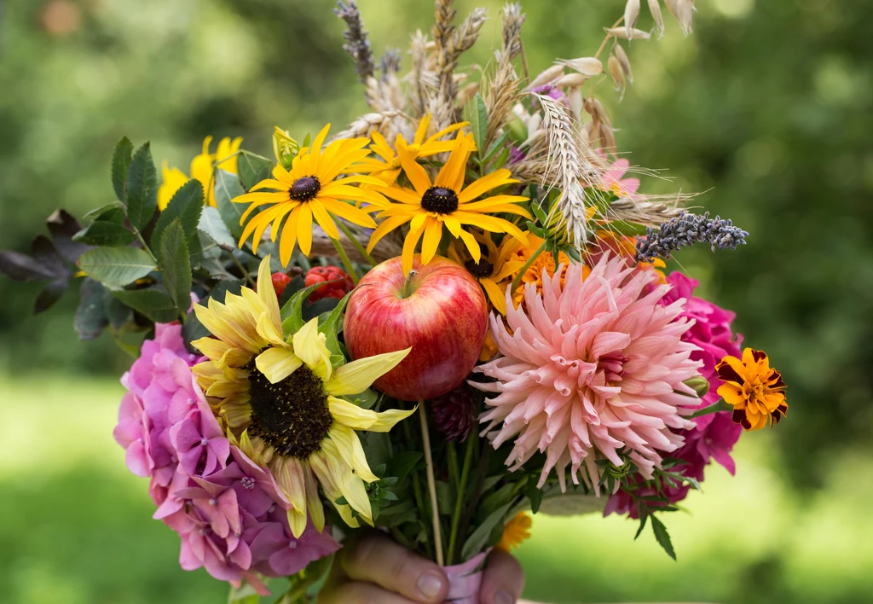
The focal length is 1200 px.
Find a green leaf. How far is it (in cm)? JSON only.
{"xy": [176, 264], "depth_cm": 61.4}
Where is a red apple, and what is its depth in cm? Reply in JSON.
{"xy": [419, 325], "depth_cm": 55.9}
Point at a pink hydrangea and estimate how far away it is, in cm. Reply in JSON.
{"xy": [206, 473], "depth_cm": 58.4}
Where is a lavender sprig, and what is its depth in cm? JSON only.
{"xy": [688, 236], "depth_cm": 55.6}
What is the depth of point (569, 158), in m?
0.561
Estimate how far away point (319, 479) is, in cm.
58.0
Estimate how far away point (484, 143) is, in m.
0.599
